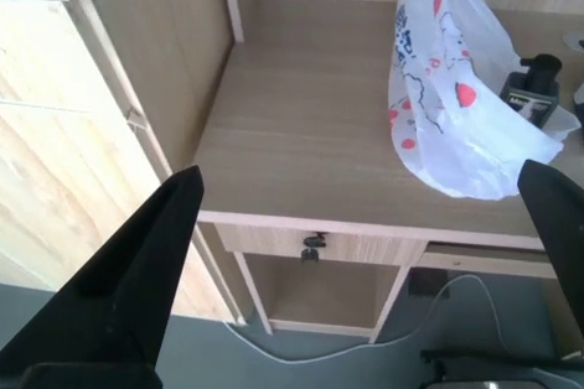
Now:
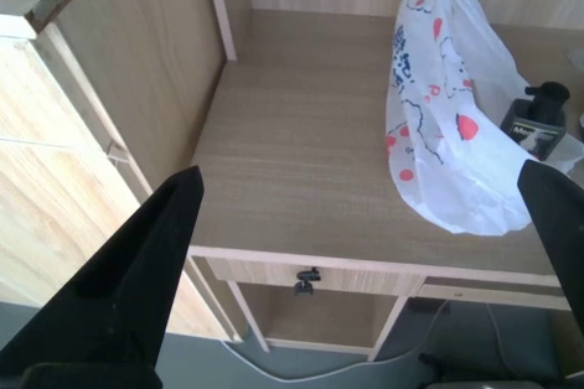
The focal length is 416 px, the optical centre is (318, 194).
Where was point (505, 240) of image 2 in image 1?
[502, 205]
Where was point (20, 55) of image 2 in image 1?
[53, 17]
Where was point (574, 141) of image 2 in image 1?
[568, 114]
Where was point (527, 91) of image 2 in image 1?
[522, 62]
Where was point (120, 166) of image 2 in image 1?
[139, 132]
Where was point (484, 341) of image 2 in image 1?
[483, 324]
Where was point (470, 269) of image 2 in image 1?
[469, 232]
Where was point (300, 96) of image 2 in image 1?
[306, 74]
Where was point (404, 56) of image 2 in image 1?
[406, 33]
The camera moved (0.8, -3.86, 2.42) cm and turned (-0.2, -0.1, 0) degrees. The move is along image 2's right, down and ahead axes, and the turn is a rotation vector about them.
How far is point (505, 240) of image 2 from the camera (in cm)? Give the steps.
Match in image 1: (502, 205)
Lens distortion: small
Without the rotation = (502, 205) rotated by (0.2, 0.1, 0) degrees = (503, 204)
Disparity in y = 204 - 240 = -36 px
Pixels from centre = 204 - 194 = 10 px
Depth = (focal length * move down - pixels from centre * move ahead) / disparity = (416 * (-3.86) - 10 * 2.42) / (-36) = (-1605.76 - 24.2) / (-36) = -1629.96 / (-36) = 45.3 cm
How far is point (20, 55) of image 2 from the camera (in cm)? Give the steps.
Match in image 1: (53, 17)
Lens distortion: small
Without the rotation = (53, 17) rotated by (0.2, 0.1, 0) degrees = (54, 15)
Disparity in y = 15 - 55 = -40 px
Pixels from centre = 15 - 194 = -179 px
Depth = (focal length * move down - pixels from centre * move ahead) / disparity = (416 * (-3.86) - (-179) * 2.42) / (-40) = (-1605.76 - (-433.18)) / (-40) = -1172.58 / (-40) = 29.3 cm
